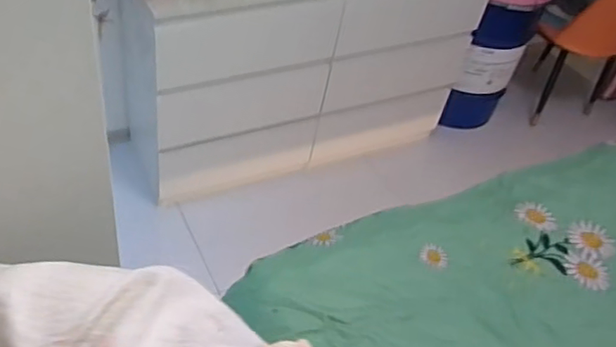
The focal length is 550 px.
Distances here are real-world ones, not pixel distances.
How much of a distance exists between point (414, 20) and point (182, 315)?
5.580 feet

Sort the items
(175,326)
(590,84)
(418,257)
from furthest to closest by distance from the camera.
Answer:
(590,84) → (418,257) → (175,326)

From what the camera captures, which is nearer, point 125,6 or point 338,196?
point 125,6

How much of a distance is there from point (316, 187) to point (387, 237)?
760 millimetres

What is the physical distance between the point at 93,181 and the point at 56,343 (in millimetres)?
147

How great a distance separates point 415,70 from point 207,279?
3.282ft

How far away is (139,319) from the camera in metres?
0.246

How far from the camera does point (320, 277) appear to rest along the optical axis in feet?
3.683

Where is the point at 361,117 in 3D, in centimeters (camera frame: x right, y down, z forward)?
(18.0, -20.1, 201.1)

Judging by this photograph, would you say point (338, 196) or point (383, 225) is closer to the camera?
point (383, 225)

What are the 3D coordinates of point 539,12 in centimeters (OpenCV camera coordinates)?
(76.2, -54.4, 199.4)

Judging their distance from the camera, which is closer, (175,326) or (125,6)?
(175,326)

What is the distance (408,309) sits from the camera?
112.1 cm

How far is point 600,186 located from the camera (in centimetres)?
143.3

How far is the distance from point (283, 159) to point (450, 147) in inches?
26.27

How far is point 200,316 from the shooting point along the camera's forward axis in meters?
0.263

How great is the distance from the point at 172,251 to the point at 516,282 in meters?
1.036

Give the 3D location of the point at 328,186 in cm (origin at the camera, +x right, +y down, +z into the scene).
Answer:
(6.3, 4.3, 197.3)

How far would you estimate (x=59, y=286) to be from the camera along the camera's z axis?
10.09 inches

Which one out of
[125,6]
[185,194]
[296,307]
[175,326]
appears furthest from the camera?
[185,194]

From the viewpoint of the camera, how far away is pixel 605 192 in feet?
4.668

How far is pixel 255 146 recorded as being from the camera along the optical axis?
1.887 m

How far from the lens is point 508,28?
2.061 meters
